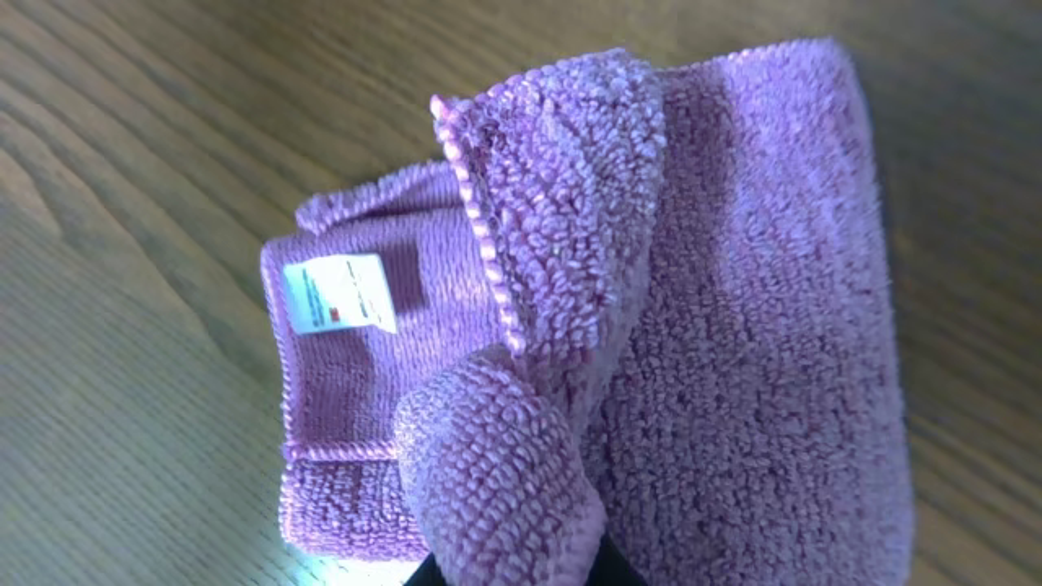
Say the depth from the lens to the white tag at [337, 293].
14cm
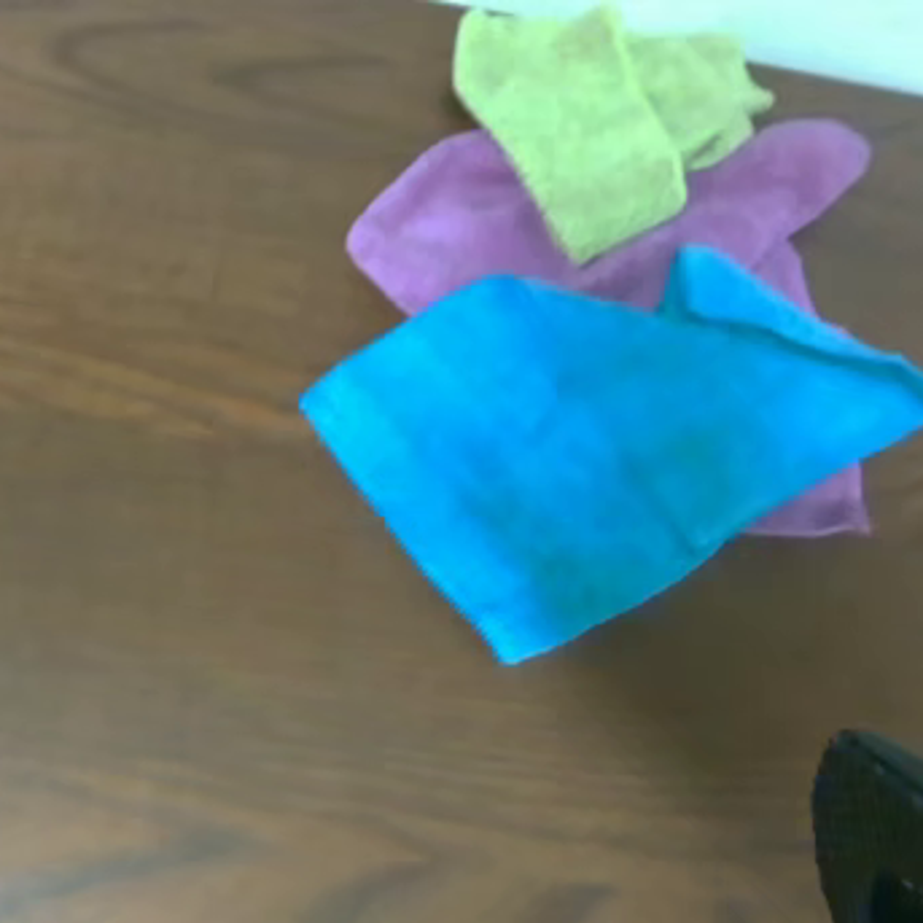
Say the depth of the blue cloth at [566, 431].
43cm
